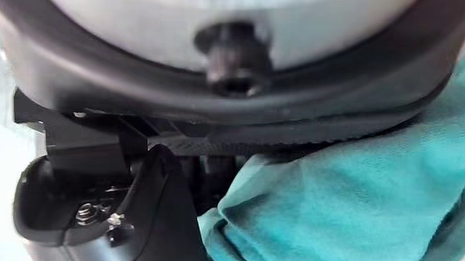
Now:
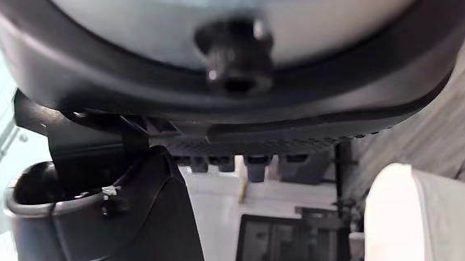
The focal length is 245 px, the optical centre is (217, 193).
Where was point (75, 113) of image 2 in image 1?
on the gripper
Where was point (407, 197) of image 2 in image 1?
hidden
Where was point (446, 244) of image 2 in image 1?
hidden
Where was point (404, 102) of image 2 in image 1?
on the gripper
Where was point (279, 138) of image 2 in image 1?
on the gripper
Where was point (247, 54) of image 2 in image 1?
on the gripper
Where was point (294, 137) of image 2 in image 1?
on the gripper
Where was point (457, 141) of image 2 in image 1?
hidden
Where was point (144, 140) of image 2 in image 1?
on the gripper
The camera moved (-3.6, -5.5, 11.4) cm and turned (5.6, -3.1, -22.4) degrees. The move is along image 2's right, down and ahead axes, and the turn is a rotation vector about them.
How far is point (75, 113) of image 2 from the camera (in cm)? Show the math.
Same point in image 1: it moves with the camera, so can't triangulate
Estimated depth ≈ 5.6 cm
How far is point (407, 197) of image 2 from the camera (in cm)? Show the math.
Same point in image 1: hidden, so can't triangulate
Estimated depth ≈ 63.4 cm
